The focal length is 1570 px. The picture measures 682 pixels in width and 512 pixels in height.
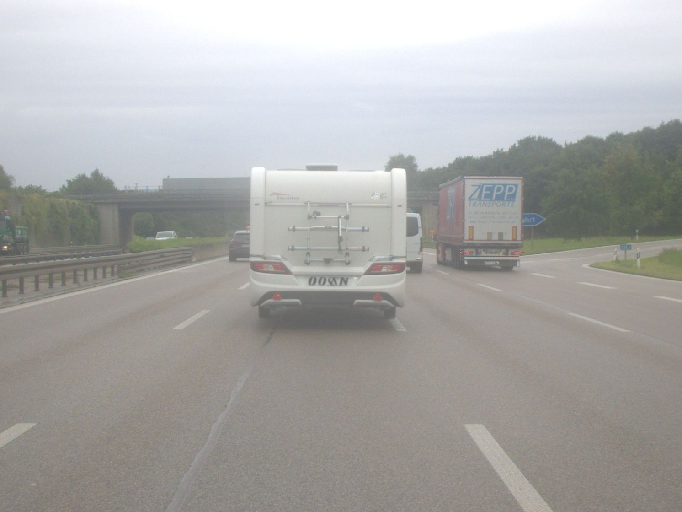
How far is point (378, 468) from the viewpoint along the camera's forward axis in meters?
10.2

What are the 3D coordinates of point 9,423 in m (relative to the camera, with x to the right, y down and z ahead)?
(-2.58, 1.30, 12.23)

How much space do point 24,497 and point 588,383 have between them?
323 inches

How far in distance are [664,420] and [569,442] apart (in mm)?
1515

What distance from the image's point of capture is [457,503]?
8903mm

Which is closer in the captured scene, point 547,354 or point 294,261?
point 547,354

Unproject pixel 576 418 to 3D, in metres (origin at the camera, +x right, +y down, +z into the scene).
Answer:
(1.95, 1.34, 13.00)

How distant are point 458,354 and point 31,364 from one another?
5.27 meters

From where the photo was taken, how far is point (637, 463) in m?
10.3

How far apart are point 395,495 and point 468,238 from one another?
60254 millimetres

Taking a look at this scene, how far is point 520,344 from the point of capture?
70.1 feet

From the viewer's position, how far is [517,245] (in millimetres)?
64894

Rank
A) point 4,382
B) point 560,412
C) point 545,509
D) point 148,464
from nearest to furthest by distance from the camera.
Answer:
point 545,509 < point 148,464 < point 560,412 < point 4,382

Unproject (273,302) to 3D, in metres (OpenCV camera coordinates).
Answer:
(-0.98, 0.67, 22.93)

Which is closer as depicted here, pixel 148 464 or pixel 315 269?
pixel 148 464

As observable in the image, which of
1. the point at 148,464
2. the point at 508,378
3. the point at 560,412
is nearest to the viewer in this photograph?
the point at 148,464

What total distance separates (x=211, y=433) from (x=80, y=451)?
1467mm

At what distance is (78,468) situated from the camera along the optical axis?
9.93m

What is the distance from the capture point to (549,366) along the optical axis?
58.5ft

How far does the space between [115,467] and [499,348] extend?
430 inches

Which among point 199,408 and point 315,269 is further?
point 315,269

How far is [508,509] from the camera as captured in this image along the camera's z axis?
340 inches

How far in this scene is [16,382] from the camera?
15506mm
